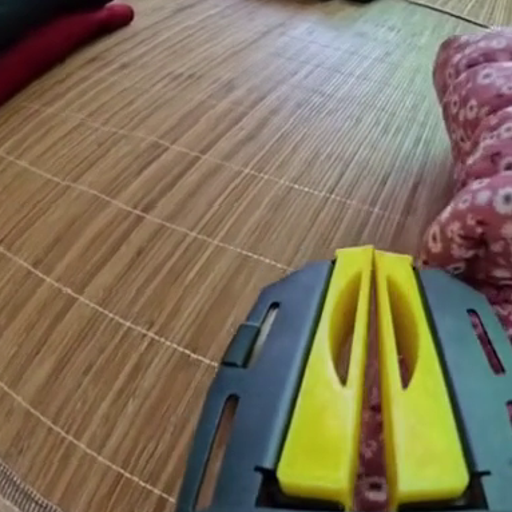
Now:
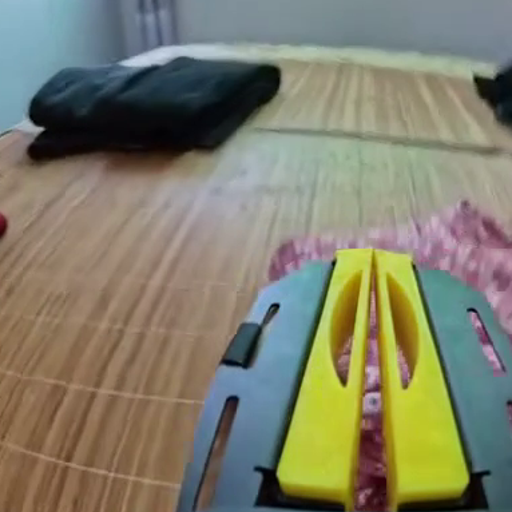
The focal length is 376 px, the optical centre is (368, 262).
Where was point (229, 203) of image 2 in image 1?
[374, 44]
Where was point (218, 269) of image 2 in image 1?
[357, 89]
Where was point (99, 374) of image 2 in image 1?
[209, 142]
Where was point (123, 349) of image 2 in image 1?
[242, 126]
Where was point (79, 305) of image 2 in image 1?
[201, 85]
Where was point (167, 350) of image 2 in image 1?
[291, 137]
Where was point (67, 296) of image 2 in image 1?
[189, 76]
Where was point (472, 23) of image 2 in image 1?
out of view
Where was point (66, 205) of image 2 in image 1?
[200, 12]
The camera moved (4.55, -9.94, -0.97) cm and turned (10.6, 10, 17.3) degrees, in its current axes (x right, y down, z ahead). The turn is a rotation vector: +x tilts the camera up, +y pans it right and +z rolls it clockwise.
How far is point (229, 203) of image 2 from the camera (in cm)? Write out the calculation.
In image 1: (374, 44)
Lens distortion: too large to triangulate
Estimated depth ≈ 49.2 cm
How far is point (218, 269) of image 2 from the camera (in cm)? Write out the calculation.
In image 1: (357, 89)
Lens distortion: too large to triangulate
Estimated depth ≈ 39.7 cm
